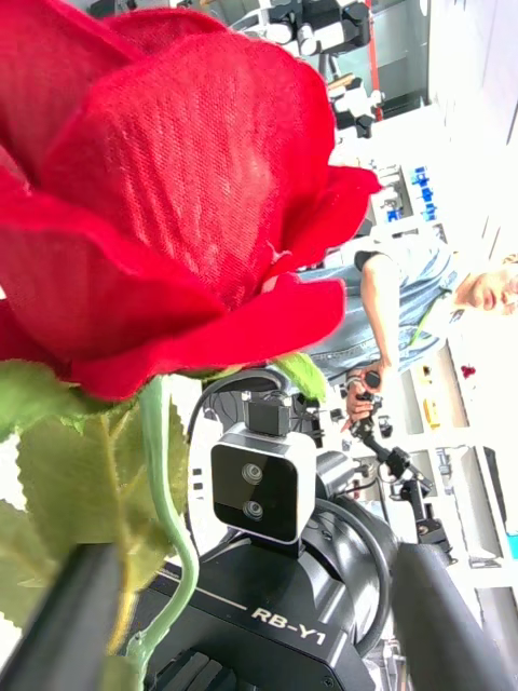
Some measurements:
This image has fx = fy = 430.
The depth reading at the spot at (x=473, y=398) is 467 centimeters.
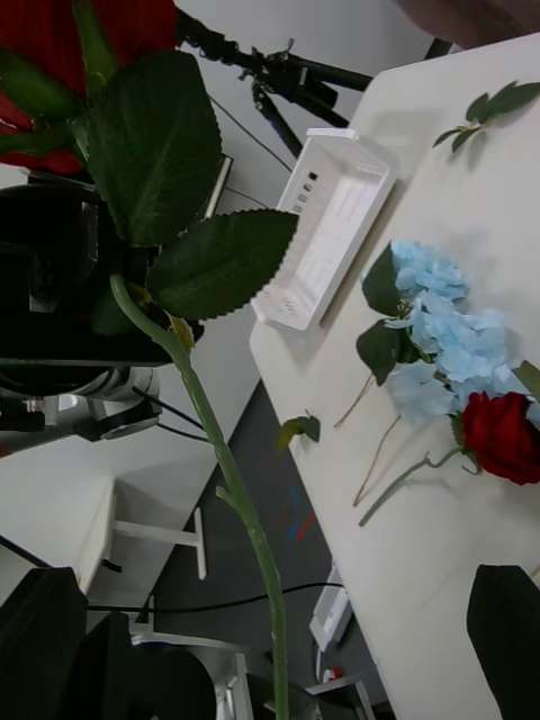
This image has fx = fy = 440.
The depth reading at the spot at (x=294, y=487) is 229 centimeters.
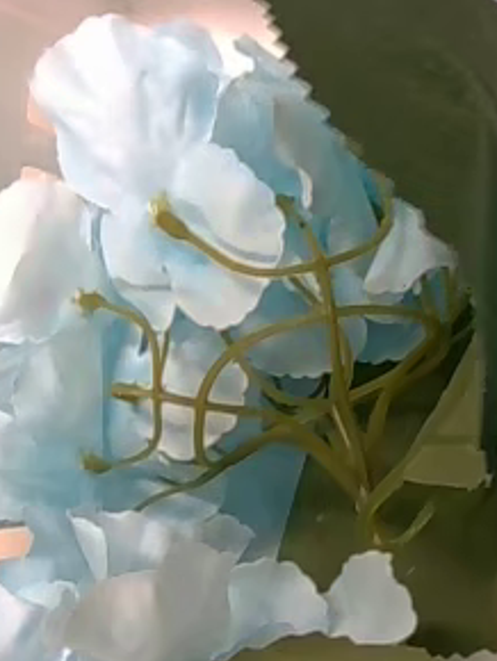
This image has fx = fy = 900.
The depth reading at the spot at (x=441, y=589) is 20 centimeters.
